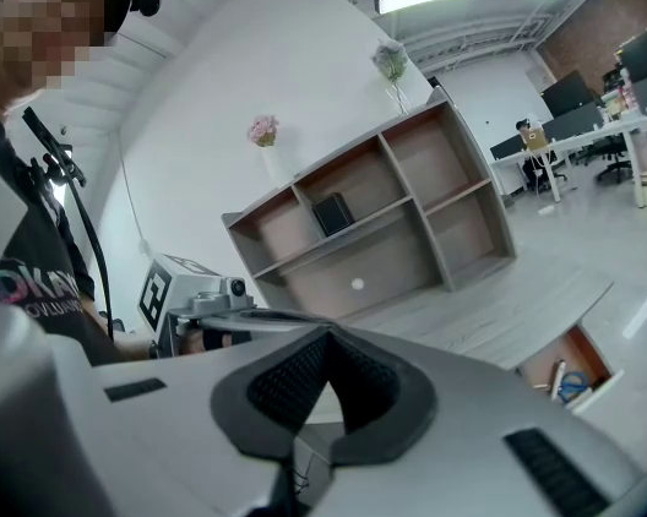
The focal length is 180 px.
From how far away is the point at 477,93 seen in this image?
5.861 ft

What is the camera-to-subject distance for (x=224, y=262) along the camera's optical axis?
2.624 ft

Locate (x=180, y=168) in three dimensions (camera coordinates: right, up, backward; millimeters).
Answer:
(-711, 423, -717)

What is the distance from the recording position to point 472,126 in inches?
80.06

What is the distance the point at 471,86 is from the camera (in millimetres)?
1775

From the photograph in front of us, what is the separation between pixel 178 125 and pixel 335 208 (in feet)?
3.104

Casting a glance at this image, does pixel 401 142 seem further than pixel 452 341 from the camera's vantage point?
Yes

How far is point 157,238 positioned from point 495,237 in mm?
1571

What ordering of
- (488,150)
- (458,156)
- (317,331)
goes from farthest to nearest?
(488,150), (458,156), (317,331)

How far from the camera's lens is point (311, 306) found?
2.483 feet

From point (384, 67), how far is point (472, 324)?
2.570 ft

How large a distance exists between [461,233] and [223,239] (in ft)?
3.135

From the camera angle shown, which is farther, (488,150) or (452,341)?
(488,150)

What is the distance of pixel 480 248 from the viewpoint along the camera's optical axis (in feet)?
1.800

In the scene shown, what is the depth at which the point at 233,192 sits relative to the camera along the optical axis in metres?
0.705

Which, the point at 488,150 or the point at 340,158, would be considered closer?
the point at 340,158

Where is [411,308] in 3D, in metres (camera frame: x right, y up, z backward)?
(0.280, -0.165, -0.560)

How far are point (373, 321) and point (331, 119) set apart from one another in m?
0.738

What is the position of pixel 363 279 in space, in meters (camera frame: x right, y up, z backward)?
(0.149, -0.082, -0.688)

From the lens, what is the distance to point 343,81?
1.685ft

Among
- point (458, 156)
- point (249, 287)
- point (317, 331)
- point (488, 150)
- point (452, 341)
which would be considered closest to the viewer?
point (317, 331)

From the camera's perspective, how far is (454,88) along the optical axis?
1.906 meters

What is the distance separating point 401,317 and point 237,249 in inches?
22.76
